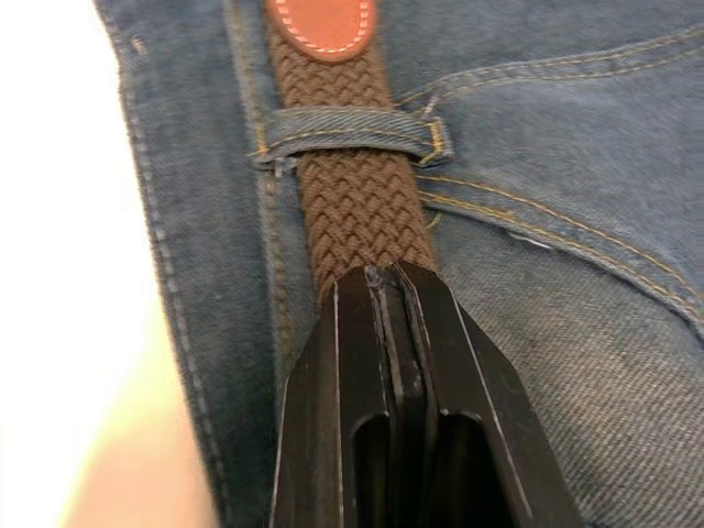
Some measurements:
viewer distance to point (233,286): 0.093m
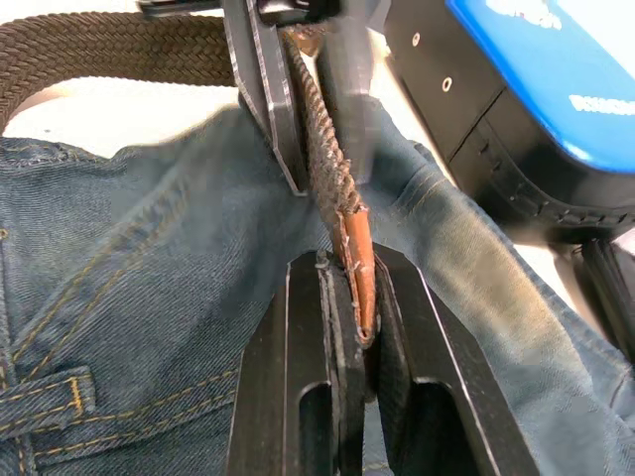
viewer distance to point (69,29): 0.169m
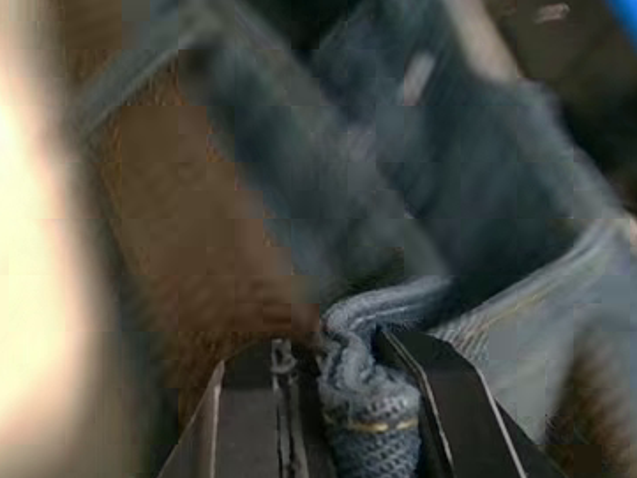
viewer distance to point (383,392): 0.069m
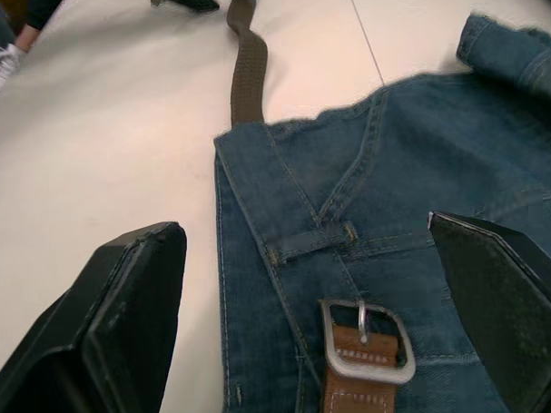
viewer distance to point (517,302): 0.065m
